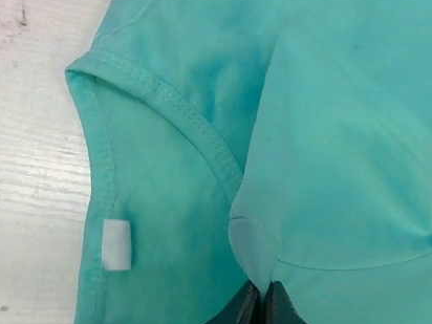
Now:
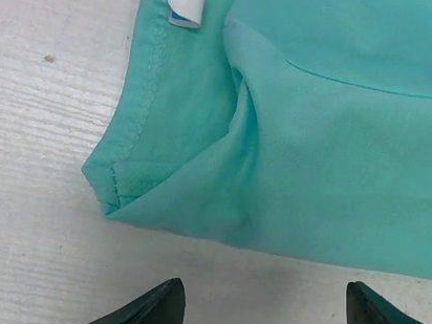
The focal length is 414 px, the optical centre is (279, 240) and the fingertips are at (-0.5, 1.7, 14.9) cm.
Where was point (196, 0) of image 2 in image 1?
[124, 253]
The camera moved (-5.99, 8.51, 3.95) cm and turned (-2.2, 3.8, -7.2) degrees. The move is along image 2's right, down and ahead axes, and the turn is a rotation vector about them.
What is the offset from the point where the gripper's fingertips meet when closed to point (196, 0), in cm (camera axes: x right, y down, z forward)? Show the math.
In image 1: (124, 253)
Lens distortion: small
With the camera's turn undone = (124, 253) rotated by (2.2, -3.8, 7.2) degrees = (92, 215)
Disparity in y = 215 - 0 = 215 px
Pixels from centre = 215 - 240 = -25 px
Depth = (focal length * move down - pixels from centre * move ahead) / disparity = (414 * 8.51 - (-25) * 3.95) / 215 = (3523.14 - (-98.75)) / 215 = 3621.89 / 215 = 16.8 cm
Right of the camera ≈ -3.4 cm
Down from the camera ≈ -9.9 cm
Offset = (right, down, depth) - fingertips = (-3.4, -9.9, 16.8) - (-0.5, 1.7, 14.9) = (-2.9, -11.6, 1.9) cm
Between the fingers? no
